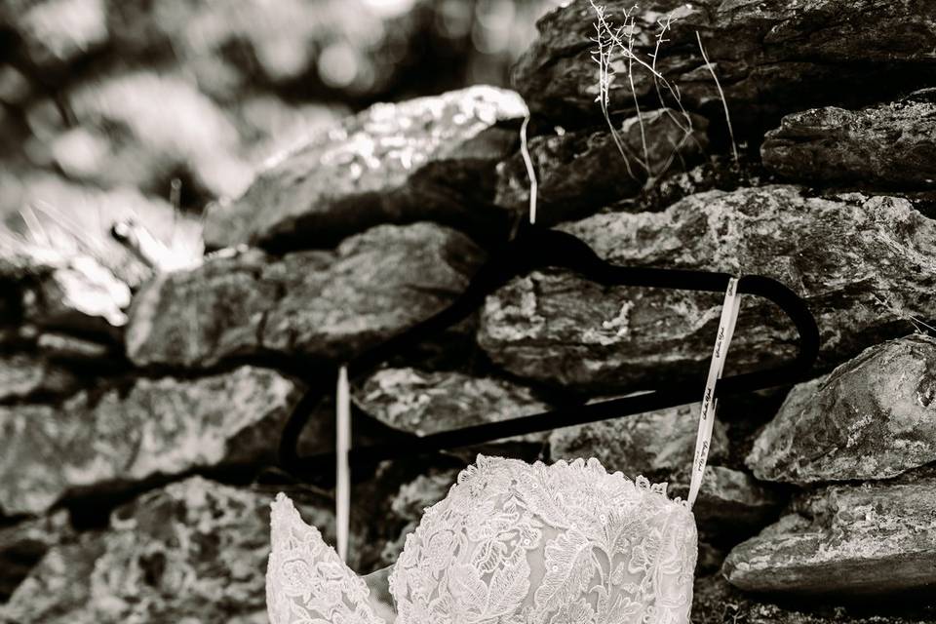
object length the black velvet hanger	39 cm
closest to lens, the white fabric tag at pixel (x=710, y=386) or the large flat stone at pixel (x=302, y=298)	the white fabric tag
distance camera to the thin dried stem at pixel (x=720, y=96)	94 cm
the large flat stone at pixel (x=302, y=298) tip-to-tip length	34 cm
